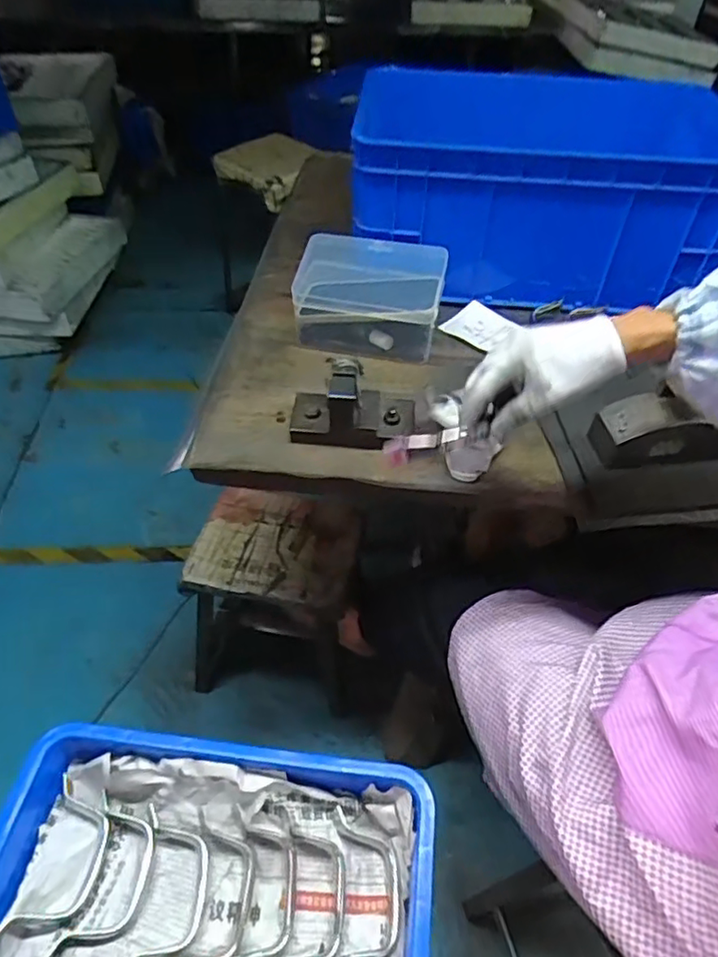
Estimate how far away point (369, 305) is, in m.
0.72
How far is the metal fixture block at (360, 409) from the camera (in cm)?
63.8
